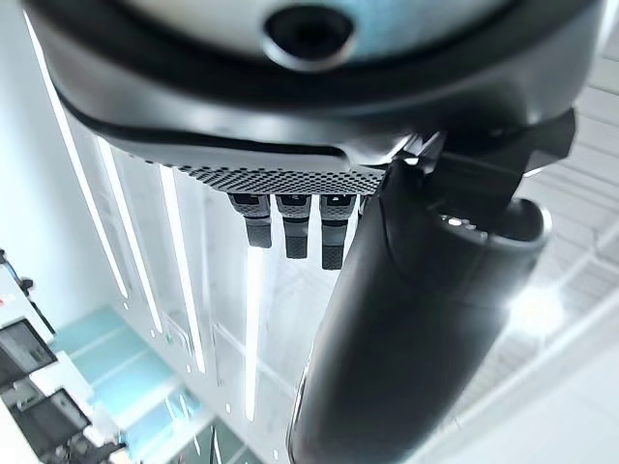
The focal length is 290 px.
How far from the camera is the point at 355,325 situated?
69 millimetres

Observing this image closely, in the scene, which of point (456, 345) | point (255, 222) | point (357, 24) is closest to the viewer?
point (357, 24)

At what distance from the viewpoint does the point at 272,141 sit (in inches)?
2.39

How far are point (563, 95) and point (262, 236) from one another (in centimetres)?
14.4

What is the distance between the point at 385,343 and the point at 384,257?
0.067ft

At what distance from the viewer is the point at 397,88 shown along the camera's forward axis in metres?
0.04

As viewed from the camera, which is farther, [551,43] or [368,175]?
[368,175]

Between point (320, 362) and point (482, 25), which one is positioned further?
point (320, 362)

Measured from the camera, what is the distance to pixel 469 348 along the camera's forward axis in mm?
63

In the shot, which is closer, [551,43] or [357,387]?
[551,43]

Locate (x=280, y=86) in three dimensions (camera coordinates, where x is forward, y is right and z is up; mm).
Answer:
(46, -7, 24)

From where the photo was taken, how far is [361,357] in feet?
0.23

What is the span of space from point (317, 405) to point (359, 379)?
23 mm

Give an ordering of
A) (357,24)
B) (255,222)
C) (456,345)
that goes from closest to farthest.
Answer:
(357,24) → (456,345) → (255,222)

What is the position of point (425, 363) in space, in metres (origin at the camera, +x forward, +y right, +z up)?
(0.066, 0.023, -0.027)

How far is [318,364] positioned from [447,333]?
4.0 centimetres

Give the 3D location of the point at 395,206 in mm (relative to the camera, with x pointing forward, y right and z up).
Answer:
(60, 15, 8)

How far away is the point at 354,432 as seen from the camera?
0.289 feet

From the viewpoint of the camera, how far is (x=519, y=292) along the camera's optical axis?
6.1 centimetres

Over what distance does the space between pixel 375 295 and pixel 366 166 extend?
0.03 meters

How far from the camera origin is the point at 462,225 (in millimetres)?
54

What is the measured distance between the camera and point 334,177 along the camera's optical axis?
0.08m
